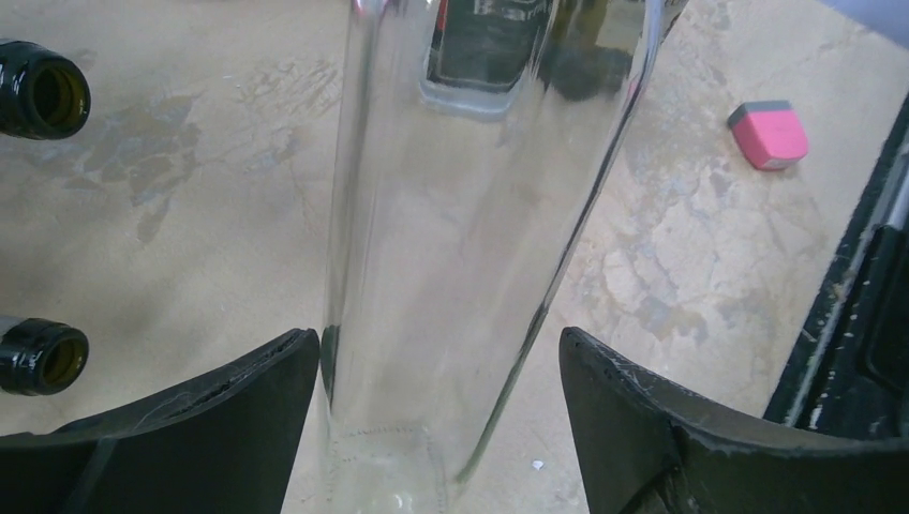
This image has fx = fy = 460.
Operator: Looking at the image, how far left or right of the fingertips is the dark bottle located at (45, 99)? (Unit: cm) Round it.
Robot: left 12
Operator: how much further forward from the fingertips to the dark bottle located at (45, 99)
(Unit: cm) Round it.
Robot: 5
